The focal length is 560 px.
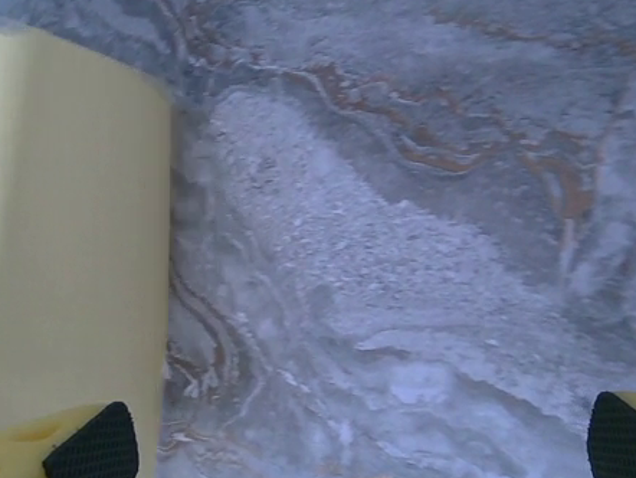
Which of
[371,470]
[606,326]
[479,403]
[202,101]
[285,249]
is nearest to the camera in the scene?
[606,326]

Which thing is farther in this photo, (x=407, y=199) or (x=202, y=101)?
(x=202, y=101)

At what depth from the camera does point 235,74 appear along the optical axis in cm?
25.2

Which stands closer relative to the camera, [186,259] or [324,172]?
[324,172]

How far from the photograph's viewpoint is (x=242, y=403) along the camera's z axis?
24.3 centimetres

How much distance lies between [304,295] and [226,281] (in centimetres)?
4.1

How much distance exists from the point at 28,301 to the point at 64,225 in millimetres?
28

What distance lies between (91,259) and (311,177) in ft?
0.29

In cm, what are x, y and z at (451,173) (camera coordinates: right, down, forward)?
(4.8, -2.4, 19.8)

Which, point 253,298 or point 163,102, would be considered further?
point 163,102

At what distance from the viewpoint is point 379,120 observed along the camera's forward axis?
21.4cm

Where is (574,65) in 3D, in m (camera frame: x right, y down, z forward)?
(0.085, -0.057, 0.177)

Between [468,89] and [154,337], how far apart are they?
0.17m

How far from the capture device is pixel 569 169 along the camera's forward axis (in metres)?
0.18

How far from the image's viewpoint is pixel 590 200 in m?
0.17

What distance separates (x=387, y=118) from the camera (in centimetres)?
21.2

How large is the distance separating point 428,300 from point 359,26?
111mm

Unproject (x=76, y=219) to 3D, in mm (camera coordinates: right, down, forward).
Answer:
(-87, -7, 208)

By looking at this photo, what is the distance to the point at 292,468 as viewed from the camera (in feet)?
0.75

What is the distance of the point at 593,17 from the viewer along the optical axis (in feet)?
0.57

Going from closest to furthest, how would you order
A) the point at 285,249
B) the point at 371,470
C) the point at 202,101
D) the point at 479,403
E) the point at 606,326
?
the point at 606,326, the point at 479,403, the point at 371,470, the point at 285,249, the point at 202,101

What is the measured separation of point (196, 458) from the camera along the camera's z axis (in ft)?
0.84

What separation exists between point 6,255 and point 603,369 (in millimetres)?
191
